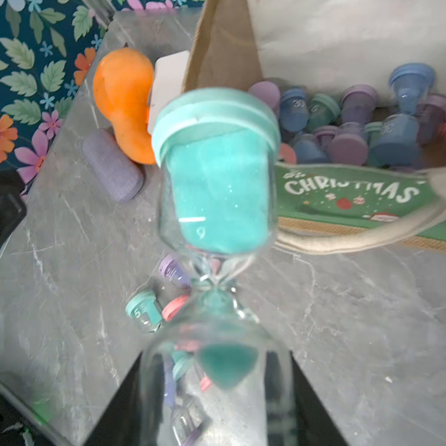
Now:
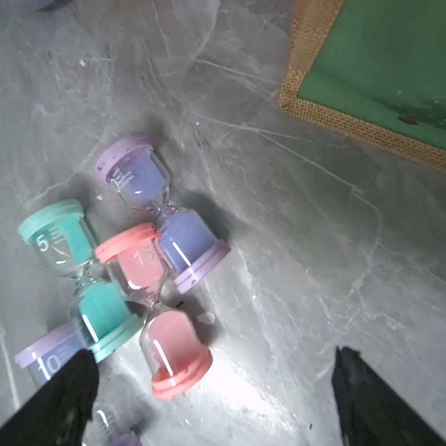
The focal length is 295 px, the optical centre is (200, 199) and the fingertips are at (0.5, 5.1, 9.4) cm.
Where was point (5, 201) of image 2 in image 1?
[116, 299]
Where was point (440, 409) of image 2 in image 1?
[377, 385]
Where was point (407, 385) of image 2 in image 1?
[352, 372]
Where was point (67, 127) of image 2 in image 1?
[144, 253]
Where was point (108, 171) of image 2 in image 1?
[164, 270]
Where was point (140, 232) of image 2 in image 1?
[183, 299]
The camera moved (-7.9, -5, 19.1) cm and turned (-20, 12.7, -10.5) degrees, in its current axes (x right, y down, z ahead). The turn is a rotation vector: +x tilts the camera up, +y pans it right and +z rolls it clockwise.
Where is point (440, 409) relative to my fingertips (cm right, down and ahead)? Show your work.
In image 1: (377, 385)
Lens distortion: small
Without the rotation = (377, 385) rotated by (20, -12.7, 10.5) degrees = (260, 271)
Disparity in x = 260 − 440 = -180 px
Pixels from centre = 260 − 200 = 60 px
Depth = (focal length × move right − pixels from centre × move ahead) / disparity = (295 × (-7.9) − 60 × 19.1) / (-180) = (-2330.5 − 1146) / (-180) = -3476.5 / (-180) = 19.3 cm
Right of the camera ≈ 15.7 cm
Down from the camera ≈ 12.9 cm
Offset = (right, down, depth) − fingertips = (15.7, 12.9, 19.3) − (0.5, 5.1, 9.4) = (15.2, 7.8, 9.9) cm
Between the fingers? no
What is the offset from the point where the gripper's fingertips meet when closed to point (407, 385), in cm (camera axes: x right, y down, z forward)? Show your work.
In image 1: (352, 372)
Lens distortion: small
Without the rotation = (352, 372) rotated by (20, -12.7, 10.5) degrees = (245, 260)
Disparity in x = 245 − 407 = -162 px
Pixels from centre = 245 − 200 = 45 px
Depth = (focal length × move right − pixels from centre × move ahead) / disparity = (295 × (-7.9) − 45 × 19.1) / (-162) = (-2330.5 − 859.5) / (-162) = -3190 / (-162) = 19.7 cm
Right of the camera ≈ 13.8 cm
Down from the camera ≈ 11.6 cm
Offset = (right, down, depth) − fingertips = (13.8, 11.6, 19.7) − (0.5, 5.1, 9.4) = (13.3, 6.5, 10.3) cm
Between the fingers? no
